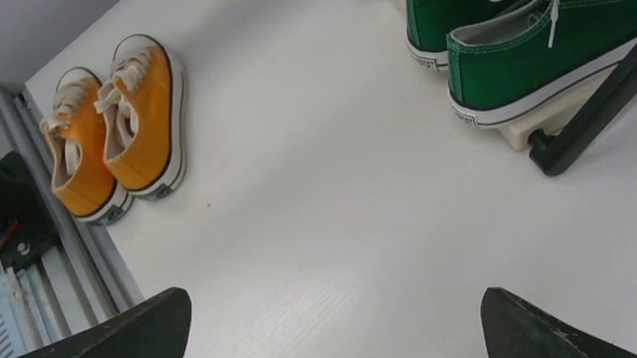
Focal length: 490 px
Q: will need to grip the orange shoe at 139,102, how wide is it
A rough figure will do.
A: 3 in
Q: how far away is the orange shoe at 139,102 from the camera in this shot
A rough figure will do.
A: 20 in
